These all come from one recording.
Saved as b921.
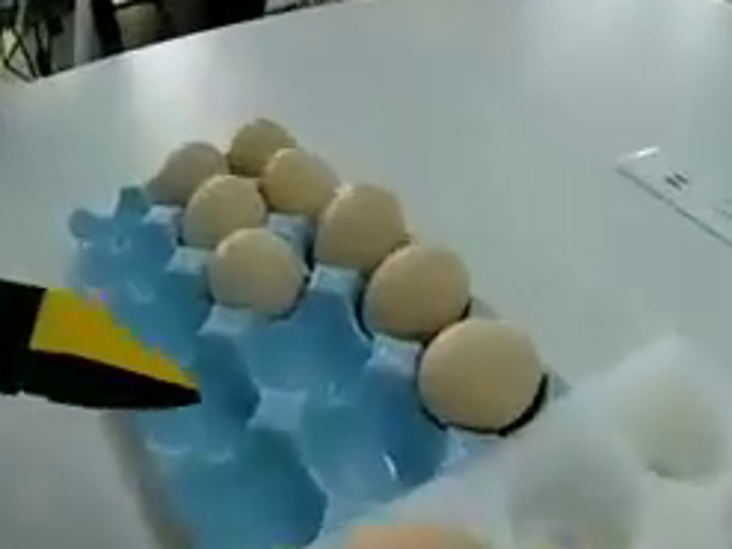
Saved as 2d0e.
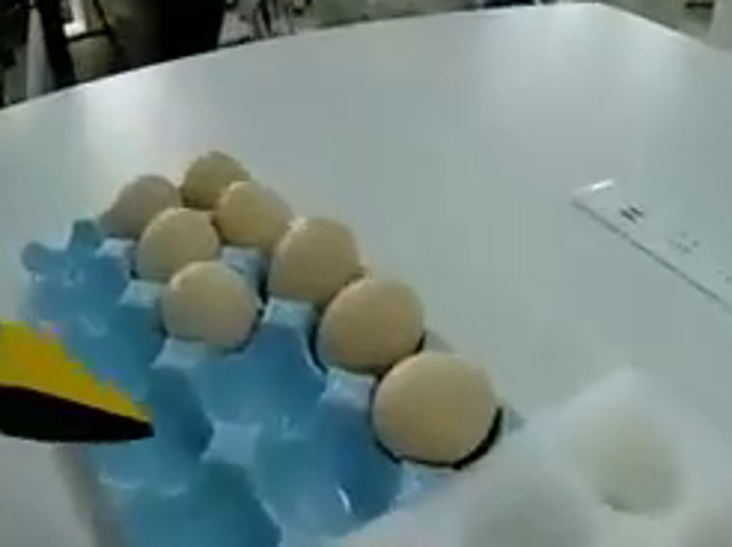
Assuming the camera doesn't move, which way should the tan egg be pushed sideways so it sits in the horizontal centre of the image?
Right.

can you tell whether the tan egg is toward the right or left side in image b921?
Left.

